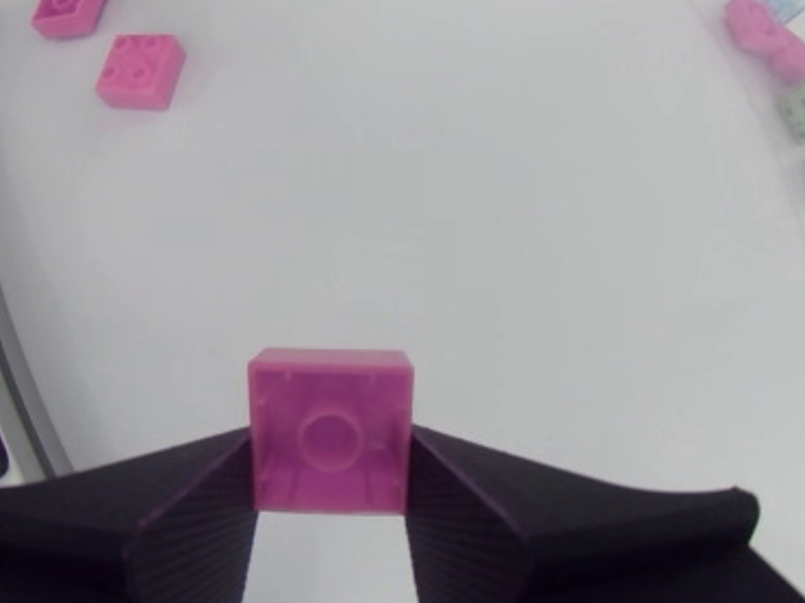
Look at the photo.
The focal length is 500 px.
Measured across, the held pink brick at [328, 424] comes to 0.031 meters.
